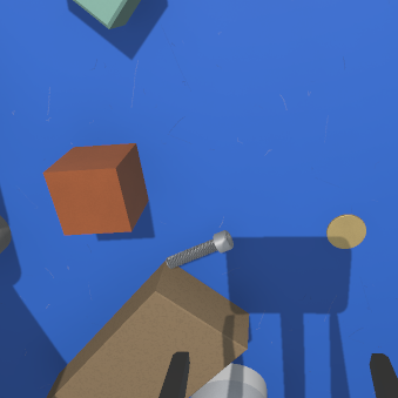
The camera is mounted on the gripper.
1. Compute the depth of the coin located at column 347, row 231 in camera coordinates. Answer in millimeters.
243 mm
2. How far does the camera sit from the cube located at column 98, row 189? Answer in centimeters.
21.4 cm
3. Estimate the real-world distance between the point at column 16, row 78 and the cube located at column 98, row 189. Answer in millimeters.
76 mm
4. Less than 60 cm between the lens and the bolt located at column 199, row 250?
Yep
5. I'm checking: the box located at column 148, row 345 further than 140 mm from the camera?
Yep
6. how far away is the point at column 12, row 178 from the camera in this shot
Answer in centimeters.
26.1 cm
